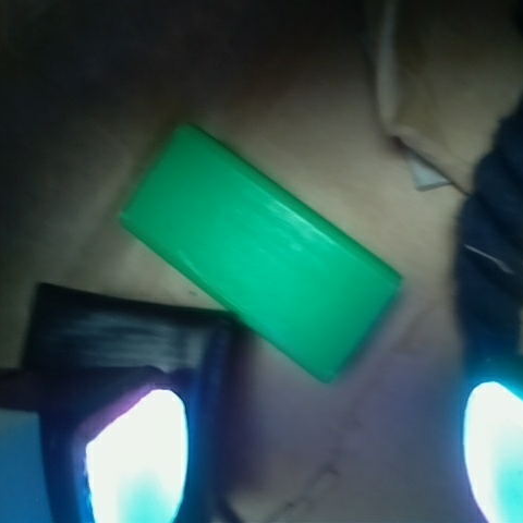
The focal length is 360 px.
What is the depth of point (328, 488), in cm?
8.5
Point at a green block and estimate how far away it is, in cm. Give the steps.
Position in the image: (301, 282)
Opposite edges: (149, 171), (367, 333)
Apparent span = sqrt((367 - 149)**2 + (333 - 171)**2) = 272 px
Physical span ~ 6.2 cm
Distance from the camera = focal length * physical span / apparent span = 360 * 6.2 / 272 = 8.2 cm
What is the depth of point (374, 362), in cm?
8.7
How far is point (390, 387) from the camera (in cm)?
8.6
